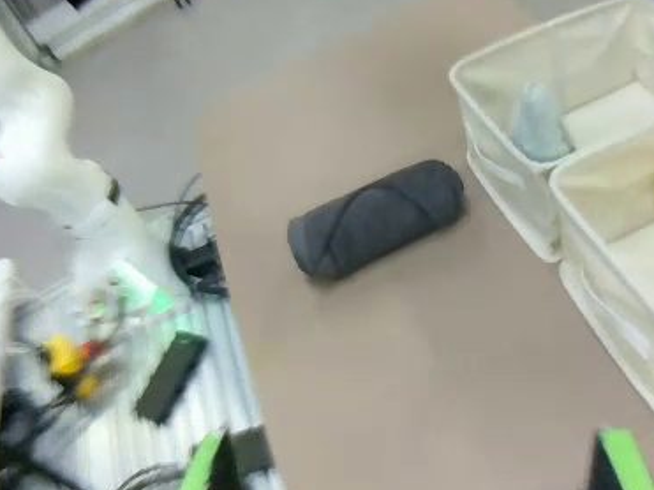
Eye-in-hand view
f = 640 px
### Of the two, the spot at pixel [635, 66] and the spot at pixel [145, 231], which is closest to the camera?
The closer one is the spot at pixel [635, 66].

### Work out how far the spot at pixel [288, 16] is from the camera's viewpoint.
Looks like 127.7 inches.

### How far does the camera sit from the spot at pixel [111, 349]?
Its depth is about 40.4 inches.

